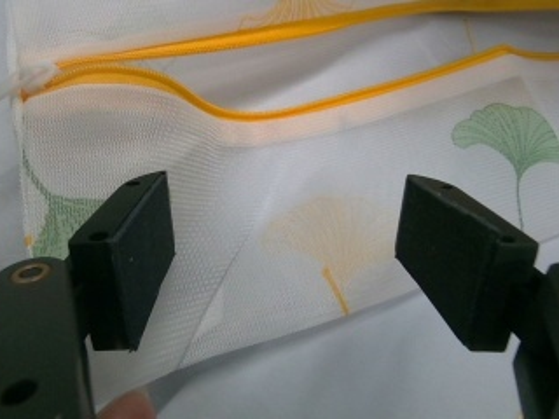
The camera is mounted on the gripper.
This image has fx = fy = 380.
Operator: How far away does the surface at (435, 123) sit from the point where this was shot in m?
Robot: around 0.167 m
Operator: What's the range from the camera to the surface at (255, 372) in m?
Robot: around 0.114 m
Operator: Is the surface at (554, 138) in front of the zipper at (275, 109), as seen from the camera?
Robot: no
